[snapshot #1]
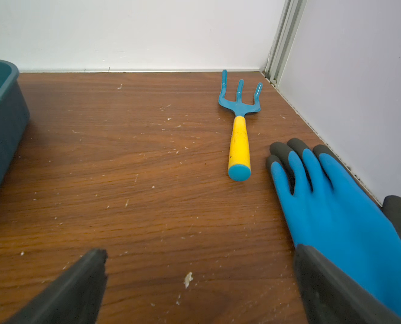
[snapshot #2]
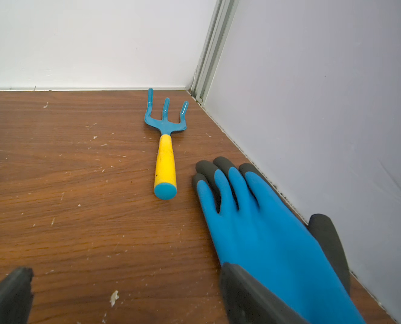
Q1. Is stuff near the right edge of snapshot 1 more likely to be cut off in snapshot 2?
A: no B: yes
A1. A

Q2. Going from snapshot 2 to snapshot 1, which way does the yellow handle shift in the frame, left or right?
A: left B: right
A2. B

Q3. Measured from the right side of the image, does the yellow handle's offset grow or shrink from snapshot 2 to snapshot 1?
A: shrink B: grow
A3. A

